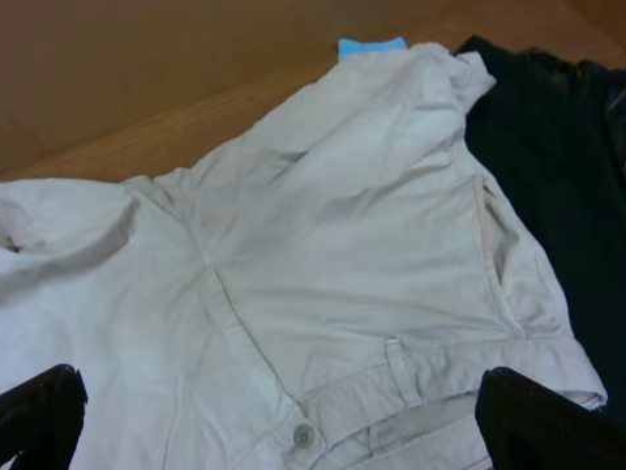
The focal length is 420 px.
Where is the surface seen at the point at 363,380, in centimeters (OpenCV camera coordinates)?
(4.1, 12.2, 36.0)

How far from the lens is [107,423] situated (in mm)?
345

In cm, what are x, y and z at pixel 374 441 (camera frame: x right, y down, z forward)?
(4.9, 16.4, 34.0)

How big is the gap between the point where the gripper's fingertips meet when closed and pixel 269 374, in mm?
284

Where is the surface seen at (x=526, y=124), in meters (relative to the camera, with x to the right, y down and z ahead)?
(0.219, -0.114, 0.452)

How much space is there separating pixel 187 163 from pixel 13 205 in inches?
7.36

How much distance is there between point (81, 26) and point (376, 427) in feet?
1.439

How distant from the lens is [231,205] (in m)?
0.439

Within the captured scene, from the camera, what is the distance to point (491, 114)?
1.513 feet

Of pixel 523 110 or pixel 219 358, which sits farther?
pixel 523 110

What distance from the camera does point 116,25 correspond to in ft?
1.272

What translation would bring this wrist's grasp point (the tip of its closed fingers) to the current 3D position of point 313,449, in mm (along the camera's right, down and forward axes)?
(8, 136, 242)

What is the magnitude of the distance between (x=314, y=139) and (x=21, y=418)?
1.347 feet

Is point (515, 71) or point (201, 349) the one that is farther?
point (515, 71)

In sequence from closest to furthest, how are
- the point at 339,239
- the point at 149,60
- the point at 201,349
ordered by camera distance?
1. the point at 201,349
2. the point at 339,239
3. the point at 149,60

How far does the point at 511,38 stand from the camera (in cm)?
53.8

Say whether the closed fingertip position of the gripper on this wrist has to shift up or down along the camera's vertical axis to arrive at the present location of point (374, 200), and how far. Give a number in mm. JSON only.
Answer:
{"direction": "up", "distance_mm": 67}

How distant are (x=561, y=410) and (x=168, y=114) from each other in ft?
1.663

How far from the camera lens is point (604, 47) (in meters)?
0.523

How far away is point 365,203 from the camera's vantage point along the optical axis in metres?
0.400

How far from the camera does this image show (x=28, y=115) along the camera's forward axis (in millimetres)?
420

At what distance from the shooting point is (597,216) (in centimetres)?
39.4

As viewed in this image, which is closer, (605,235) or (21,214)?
(605,235)

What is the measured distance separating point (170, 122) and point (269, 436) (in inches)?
14.20

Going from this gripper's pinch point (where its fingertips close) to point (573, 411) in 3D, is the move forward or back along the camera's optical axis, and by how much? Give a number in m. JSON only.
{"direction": "back", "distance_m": 0.022}

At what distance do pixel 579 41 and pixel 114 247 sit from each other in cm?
59.1

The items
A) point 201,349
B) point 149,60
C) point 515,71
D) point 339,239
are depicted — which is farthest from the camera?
point 515,71
